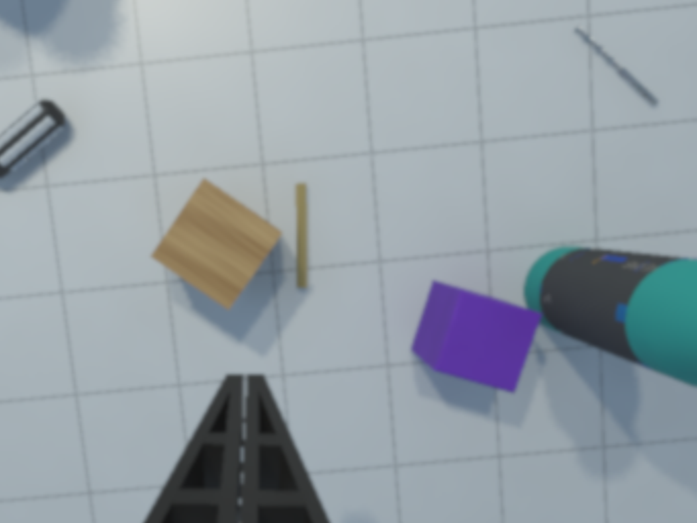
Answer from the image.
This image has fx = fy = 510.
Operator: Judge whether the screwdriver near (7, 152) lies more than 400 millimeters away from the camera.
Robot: nope
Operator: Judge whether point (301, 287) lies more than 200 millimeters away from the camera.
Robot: yep
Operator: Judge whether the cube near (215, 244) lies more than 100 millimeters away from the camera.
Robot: yep
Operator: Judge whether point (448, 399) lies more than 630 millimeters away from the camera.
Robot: nope
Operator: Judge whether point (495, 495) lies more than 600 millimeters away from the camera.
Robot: nope
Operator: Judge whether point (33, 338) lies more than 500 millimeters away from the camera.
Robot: nope
